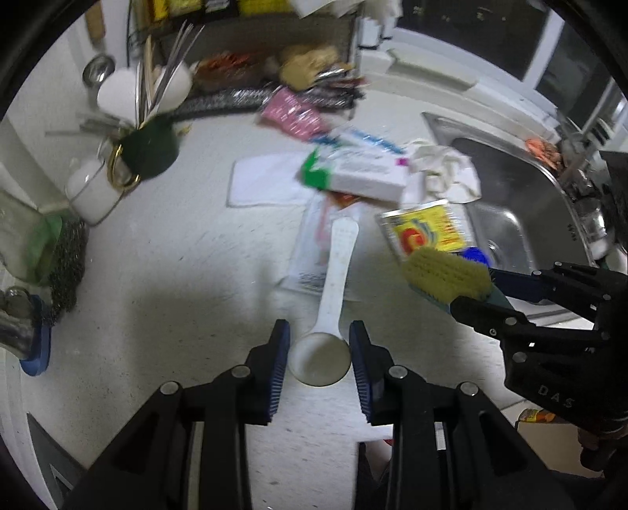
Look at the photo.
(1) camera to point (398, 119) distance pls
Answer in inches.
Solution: The depth is 12.9 inches.
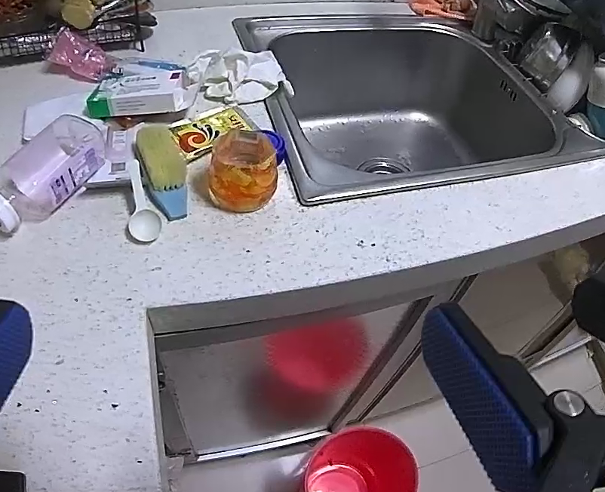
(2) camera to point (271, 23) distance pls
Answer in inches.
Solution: The depth is 25.4 inches.
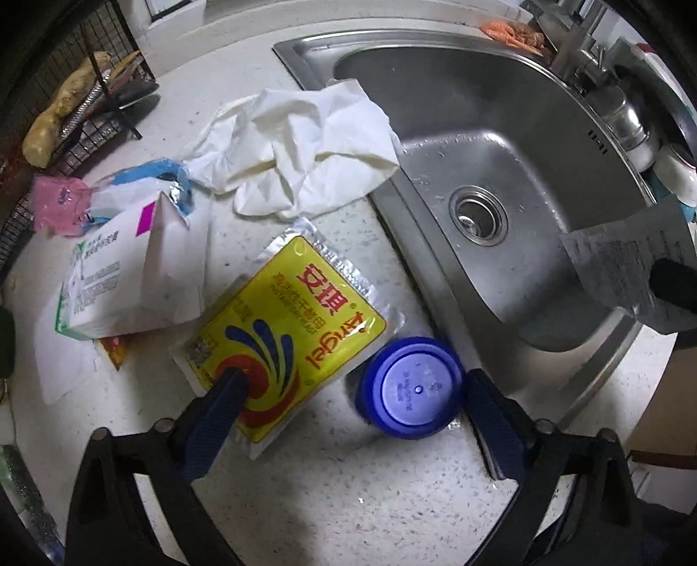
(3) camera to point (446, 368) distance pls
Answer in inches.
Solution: The depth is 3.7 inches.
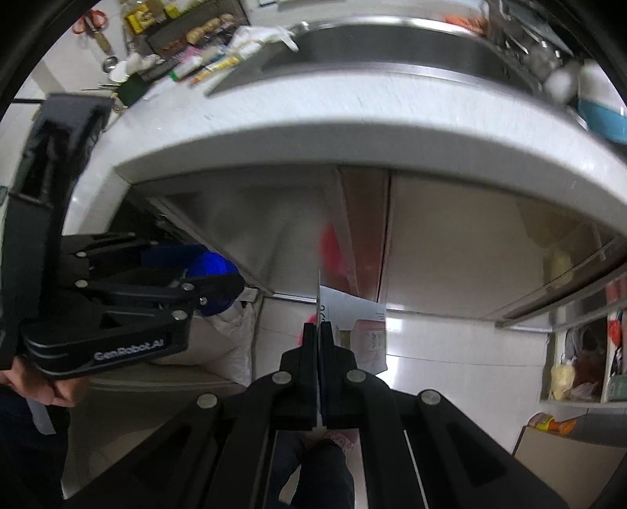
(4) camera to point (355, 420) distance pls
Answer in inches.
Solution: The depth is 2.6 inches.
